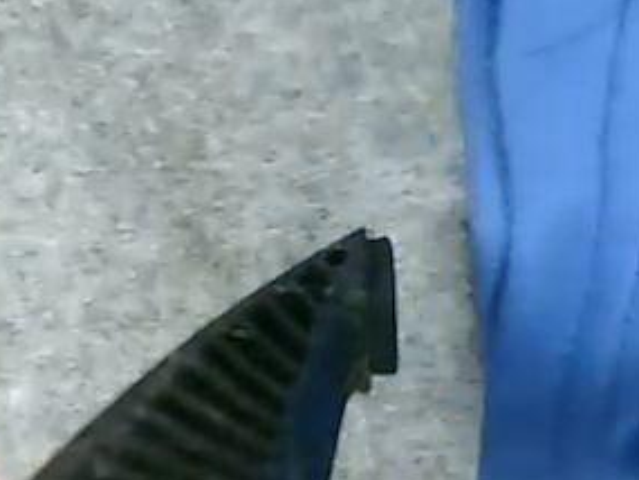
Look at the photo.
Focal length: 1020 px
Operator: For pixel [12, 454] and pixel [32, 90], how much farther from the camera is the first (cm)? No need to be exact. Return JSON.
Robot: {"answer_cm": 4}
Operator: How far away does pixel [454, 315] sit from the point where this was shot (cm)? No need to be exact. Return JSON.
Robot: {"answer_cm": 14}
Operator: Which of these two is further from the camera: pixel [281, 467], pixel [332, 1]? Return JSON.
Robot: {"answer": "pixel [332, 1]"}
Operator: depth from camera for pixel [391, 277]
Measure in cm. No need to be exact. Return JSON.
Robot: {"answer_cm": 13}
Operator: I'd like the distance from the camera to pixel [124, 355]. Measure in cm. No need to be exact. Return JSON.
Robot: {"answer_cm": 16}
